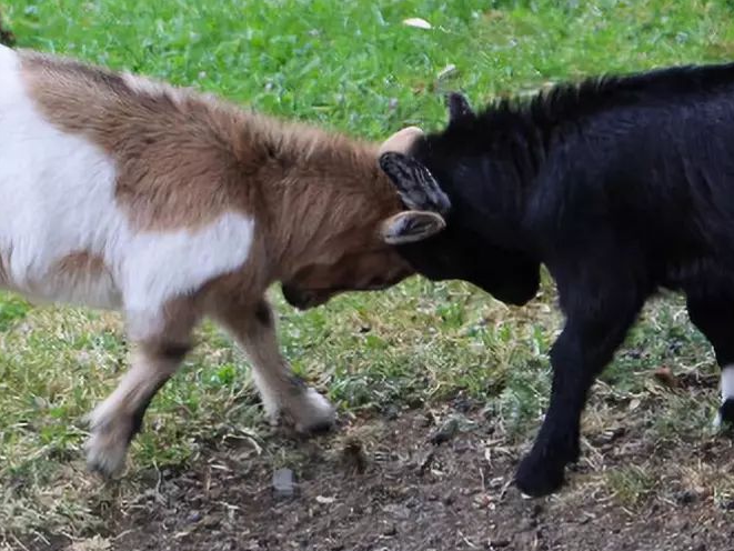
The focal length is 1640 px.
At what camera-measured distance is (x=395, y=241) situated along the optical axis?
499 centimetres

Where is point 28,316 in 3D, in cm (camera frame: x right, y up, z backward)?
(-131, -16, -642)

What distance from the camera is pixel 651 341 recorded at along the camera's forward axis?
586 centimetres

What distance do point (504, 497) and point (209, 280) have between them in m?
1.13

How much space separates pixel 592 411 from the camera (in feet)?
18.0

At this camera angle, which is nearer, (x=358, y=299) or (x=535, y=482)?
(x=535, y=482)

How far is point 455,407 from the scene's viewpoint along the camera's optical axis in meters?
5.61

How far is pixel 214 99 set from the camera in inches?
210

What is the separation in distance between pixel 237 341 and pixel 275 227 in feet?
1.66

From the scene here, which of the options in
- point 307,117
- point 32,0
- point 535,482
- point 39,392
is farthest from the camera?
point 32,0

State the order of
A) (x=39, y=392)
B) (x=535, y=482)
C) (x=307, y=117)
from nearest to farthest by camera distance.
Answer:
(x=535, y=482), (x=39, y=392), (x=307, y=117)

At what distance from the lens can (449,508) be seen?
5083 millimetres

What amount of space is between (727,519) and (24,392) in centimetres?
248

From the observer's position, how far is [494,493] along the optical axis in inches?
202

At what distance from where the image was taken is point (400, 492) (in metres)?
5.20

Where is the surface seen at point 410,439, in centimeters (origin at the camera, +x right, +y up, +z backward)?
(14, -55, -548)

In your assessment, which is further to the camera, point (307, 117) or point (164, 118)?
point (307, 117)

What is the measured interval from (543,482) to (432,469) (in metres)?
0.50

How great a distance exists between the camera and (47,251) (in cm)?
495

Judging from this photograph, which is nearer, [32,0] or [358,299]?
[358,299]

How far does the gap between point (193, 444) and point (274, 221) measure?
2.83ft

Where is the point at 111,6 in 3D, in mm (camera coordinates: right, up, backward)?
(-1357, 1432, -8743)

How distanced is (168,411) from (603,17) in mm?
3556
